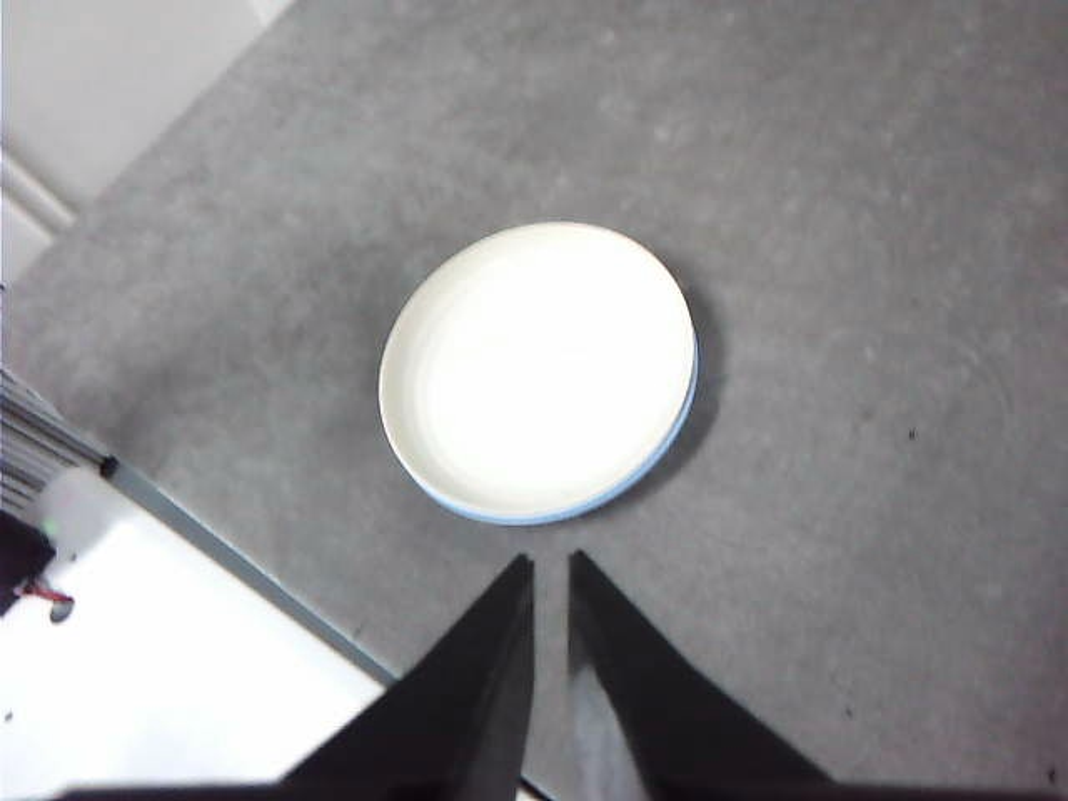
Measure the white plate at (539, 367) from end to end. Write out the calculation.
True size: about 20.1 cm
Endpoints: (404, 463), (674, 282)
Apparent size = sqrt((674 - 404)^2 + (463 - 282)^2) = 325 px
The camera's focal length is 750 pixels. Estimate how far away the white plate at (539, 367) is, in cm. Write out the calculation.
Depth = focal length * true size / apparent size = 750 * 20.1 / 325 = 46.4 cm
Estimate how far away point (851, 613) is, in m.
0.371
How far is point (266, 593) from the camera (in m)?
0.475
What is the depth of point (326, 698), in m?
0.427
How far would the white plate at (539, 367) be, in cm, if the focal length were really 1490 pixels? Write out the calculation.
Depth = focal length * true size / apparent size = 1490 * 20.1 / 325 = 92.2 cm
